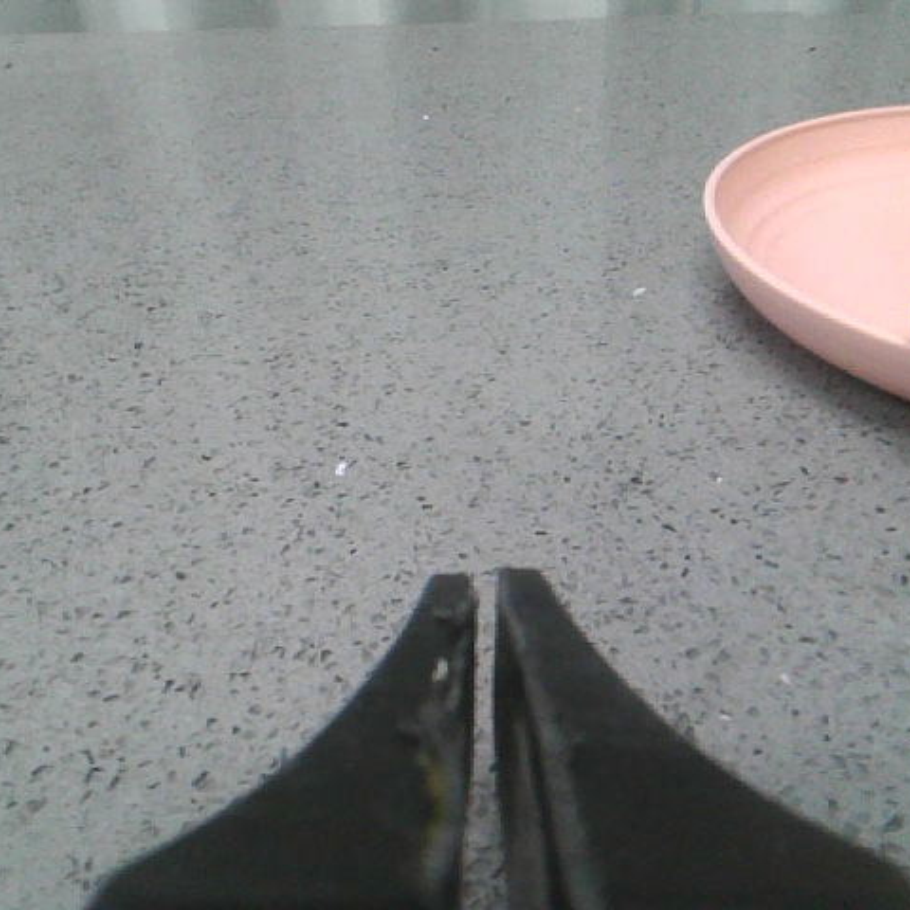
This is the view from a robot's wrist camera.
Tell me the sideways offset of the plate seen at <840, 213> relative to the end effector.
12.7 cm to the right.
In gripper-forward terms, how far away is the plate seen at <840, 213> from the tips?
22.7 cm.
To aim at the plate seen at <840, 213>, must I shift up or down in what my camera sees?
Up.
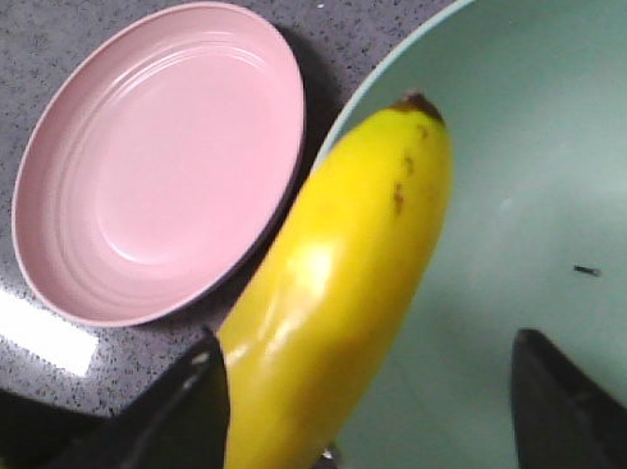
Tell me the sideways offset of the plate seen at <160, 157> relative to the end effector.
12.0 cm to the left.
In gripper-forward terms, how far away is the plate seen at <160, 157> from the tips?
27.5 cm.
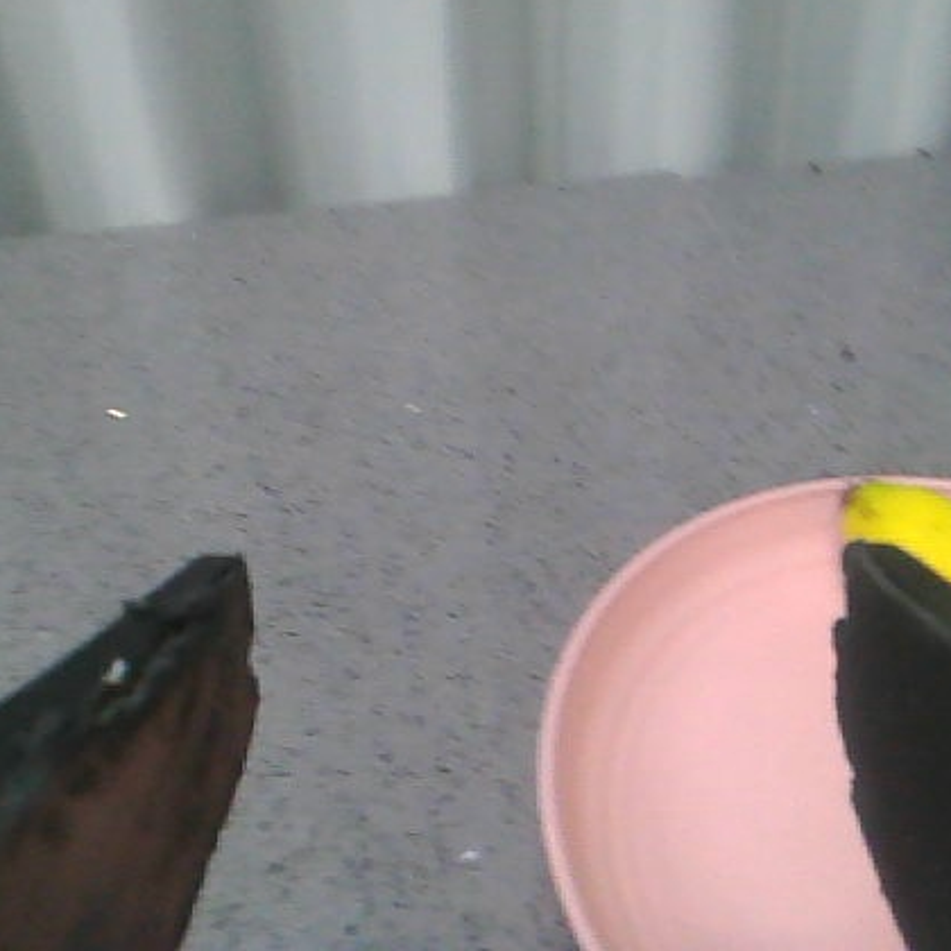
Tell me the sideways offset of the plate seen at <700, 827> relative to the end effector.
4.2 cm to the right.
In gripper-forward terms, how far away is the plate seen at <700, 827> from the tips?
12.2 cm.
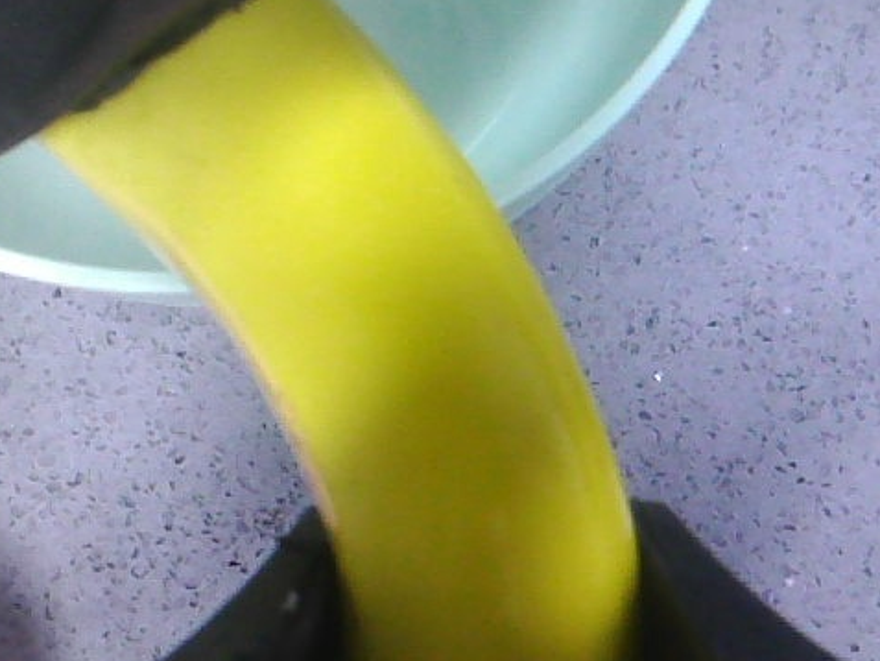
Tell me the sideways offset of the plate seen at <528, 52> relative to the end effector.
1.4 cm to the right.
In gripper-forward terms, how far away is the plate seen at <528, 52> from the tips?
14.1 cm.
